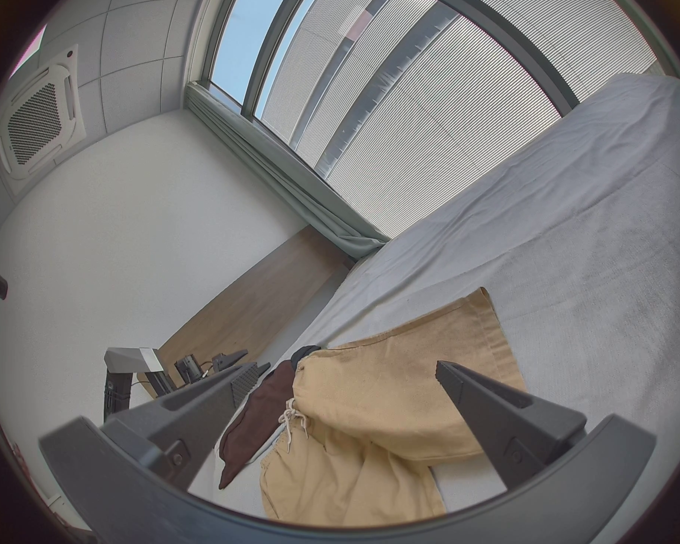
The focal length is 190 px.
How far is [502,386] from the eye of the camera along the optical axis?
0.166 feet

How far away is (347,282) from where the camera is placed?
117.1 cm

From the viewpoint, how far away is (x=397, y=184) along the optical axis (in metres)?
1.040

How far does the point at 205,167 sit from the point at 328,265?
1.283 meters

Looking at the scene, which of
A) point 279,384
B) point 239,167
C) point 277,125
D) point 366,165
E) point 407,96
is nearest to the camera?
point 279,384

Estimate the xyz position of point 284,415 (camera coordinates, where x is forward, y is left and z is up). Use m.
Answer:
(0.358, 0.123, -0.313)

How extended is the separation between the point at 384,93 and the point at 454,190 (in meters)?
0.647

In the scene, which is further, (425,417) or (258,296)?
(258,296)

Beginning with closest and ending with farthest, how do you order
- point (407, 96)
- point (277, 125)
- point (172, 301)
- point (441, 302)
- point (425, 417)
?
point (425, 417)
point (441, 302)
point (407, 96)
point (172, 301)
point (277, 125)

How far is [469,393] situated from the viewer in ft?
0.201

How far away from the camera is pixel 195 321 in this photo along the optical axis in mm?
848

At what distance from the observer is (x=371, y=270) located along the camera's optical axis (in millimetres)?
982

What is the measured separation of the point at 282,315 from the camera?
1.081 m

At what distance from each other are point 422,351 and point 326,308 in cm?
81.5

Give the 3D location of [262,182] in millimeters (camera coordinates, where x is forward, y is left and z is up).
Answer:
(1452, 650, 736)

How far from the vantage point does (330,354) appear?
0.477 meters

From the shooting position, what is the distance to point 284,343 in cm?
104.0

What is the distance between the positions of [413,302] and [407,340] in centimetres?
12.0

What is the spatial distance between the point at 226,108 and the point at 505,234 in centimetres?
200.8

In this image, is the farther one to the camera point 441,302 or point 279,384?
point 279,384

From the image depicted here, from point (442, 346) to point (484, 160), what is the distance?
99.5 centimetres

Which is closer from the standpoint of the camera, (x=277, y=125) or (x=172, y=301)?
(x=172, y=301)

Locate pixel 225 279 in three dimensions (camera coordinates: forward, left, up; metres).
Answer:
(1.035, 0.671, -0.046)
